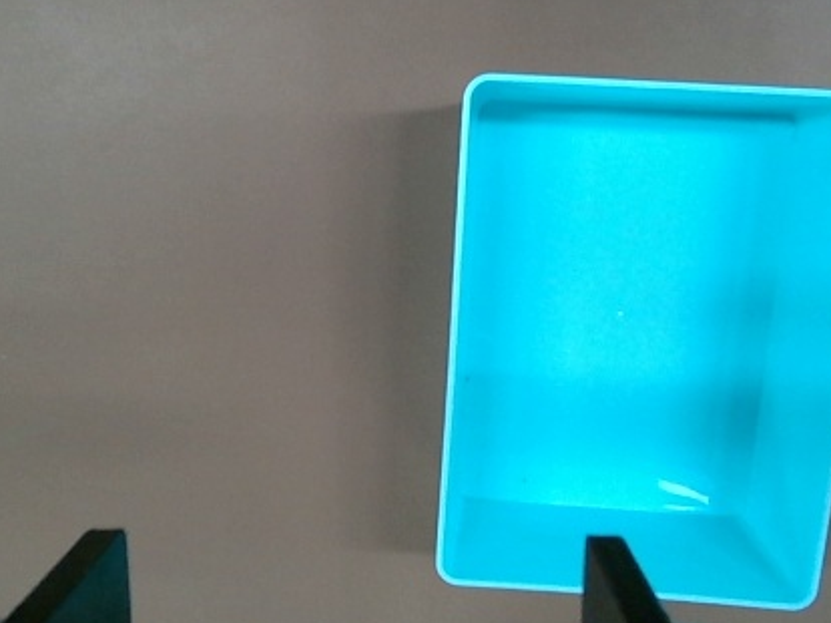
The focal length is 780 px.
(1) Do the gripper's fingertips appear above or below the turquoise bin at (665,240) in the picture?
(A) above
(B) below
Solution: (B) below
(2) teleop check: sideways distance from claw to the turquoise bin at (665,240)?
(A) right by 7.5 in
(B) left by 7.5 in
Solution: (A) right by 7.5 in
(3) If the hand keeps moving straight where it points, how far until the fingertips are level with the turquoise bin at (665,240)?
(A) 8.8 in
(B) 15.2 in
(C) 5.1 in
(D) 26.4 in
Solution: (B) 15.2 in
